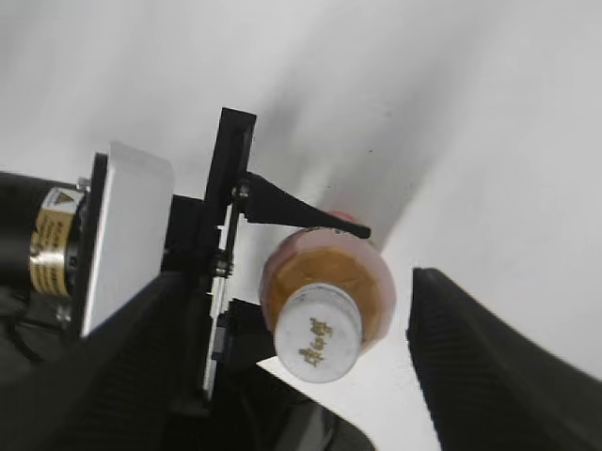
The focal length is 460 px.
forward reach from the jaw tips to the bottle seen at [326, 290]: 4 cm
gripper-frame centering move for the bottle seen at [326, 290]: right: 1 cm, down: 2 cm
